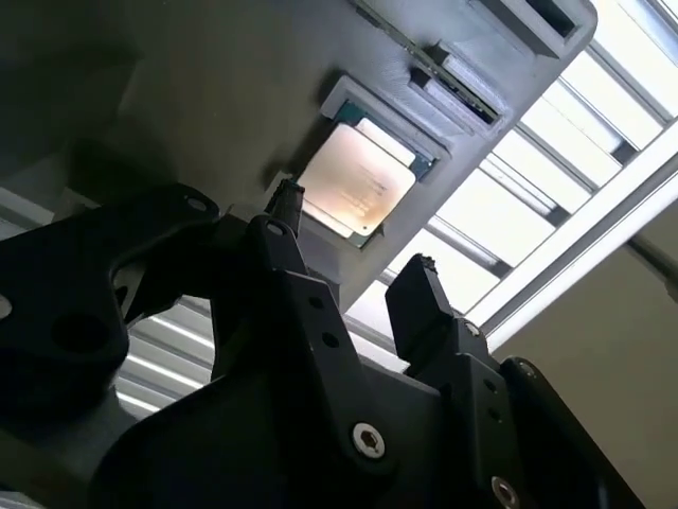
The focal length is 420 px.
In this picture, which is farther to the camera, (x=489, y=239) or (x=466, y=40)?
(x=489, y=239)

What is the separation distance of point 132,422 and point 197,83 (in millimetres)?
148

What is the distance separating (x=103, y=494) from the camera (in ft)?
0.164

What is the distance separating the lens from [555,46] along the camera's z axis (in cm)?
14.5

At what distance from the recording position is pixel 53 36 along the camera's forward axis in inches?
6.44

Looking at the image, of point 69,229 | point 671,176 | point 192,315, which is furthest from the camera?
point 192,315

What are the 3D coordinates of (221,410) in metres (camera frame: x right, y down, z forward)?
(-0.018, 0.025, 0.065)

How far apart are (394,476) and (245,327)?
0.045 meters

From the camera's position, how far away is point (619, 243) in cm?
22.0

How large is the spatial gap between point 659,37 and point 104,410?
22.9cm

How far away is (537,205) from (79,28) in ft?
0.712

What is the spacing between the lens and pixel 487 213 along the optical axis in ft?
0.699

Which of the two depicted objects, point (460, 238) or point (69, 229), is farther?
point (460, 238)

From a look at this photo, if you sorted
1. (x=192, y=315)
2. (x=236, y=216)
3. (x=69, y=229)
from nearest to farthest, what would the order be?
(x=69, y=229), (x=236, y=216), (x=192, y=315)

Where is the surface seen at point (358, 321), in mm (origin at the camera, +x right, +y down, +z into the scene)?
(12, 40, 249)

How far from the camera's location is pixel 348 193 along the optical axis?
183mm

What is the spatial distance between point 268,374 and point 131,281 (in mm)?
34

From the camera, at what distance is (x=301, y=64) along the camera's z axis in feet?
0.555

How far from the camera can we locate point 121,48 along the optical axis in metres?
0.165

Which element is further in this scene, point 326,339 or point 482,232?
point 482,232

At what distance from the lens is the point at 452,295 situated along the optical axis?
9.45 inches

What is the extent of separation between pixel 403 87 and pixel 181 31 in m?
0.091

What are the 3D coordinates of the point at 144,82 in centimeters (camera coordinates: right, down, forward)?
(-8.0, -7.1, 17.2)
